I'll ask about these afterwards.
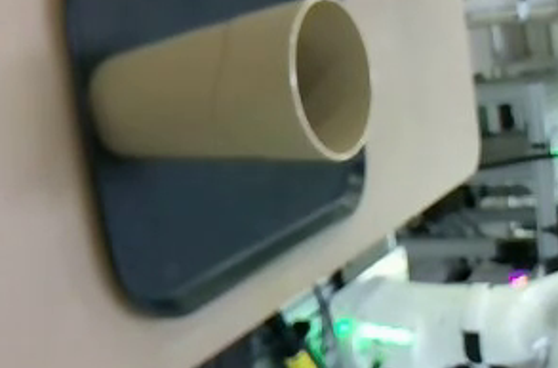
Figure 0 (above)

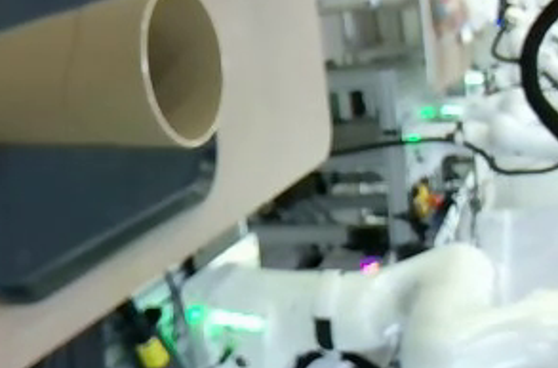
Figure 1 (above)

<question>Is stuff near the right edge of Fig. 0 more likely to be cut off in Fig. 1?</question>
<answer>No</answer>
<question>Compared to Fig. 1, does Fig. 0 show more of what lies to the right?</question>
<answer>No</answer>
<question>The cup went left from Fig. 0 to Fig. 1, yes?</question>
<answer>Yes</answer>
